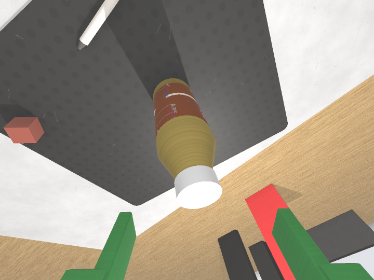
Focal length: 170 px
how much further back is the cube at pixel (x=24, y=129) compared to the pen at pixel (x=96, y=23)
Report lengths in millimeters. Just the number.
35

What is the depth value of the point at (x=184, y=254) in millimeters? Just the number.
2308

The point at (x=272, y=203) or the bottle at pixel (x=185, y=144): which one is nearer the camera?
bottle at pixel (x=185, y=144)

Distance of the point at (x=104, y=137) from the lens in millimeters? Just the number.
242

